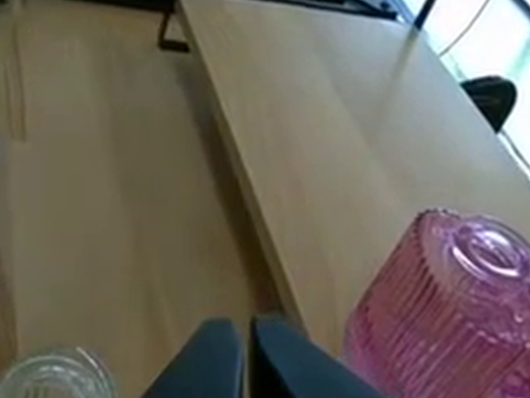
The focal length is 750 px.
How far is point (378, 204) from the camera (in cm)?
40.9
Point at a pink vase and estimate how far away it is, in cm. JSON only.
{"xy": [443, 322], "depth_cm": 27.0}
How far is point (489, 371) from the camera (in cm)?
26.9
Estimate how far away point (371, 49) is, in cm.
54.2
